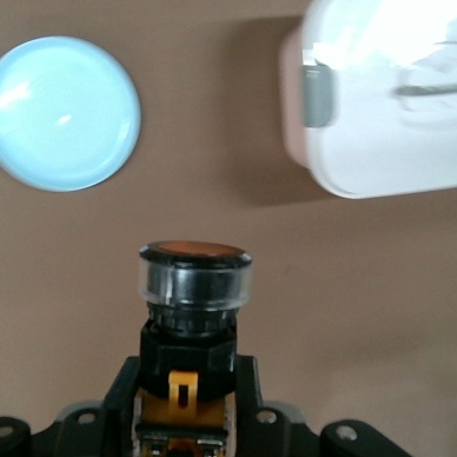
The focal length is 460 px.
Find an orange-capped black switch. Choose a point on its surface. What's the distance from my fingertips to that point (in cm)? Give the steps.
Where the fingertips would meet: at (188, 397), depth ≈ 16.4 cm
Orange-capped black switch: at (193, 290), depth ≈ 13.1 cm
Forward = object depth - fingertip depth = 13.1 - 16.4 = -3.3 cm
Right of the fingertips ≈ 0.4 cm
Down from the fingertips ≈ -4.4 cm
Total distance = sqrt(forward^2 + right^2 + down^2) = sqrt((-3.3)^2 + 0.4^2 + (-4.4)^2) = 5.5 cm
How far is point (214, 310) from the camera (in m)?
0.133
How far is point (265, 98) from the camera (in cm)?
63.7
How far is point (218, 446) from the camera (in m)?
0.126
